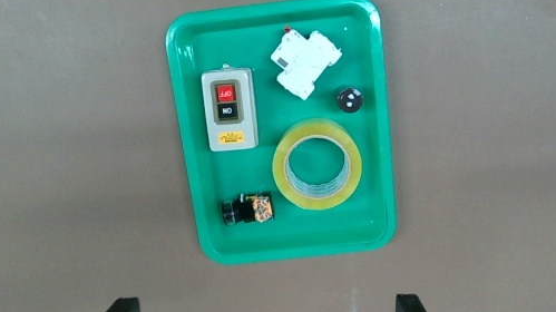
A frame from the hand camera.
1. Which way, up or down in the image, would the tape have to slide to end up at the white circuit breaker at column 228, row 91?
up
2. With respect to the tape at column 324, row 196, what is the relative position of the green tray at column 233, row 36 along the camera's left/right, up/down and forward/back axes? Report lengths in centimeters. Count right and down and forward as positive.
[-11.6, -20.4, +0.3]
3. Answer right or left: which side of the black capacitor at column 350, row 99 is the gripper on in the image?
left
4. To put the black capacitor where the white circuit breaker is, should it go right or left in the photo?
left
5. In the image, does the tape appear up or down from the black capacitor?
down
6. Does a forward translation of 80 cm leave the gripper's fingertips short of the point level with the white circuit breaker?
no
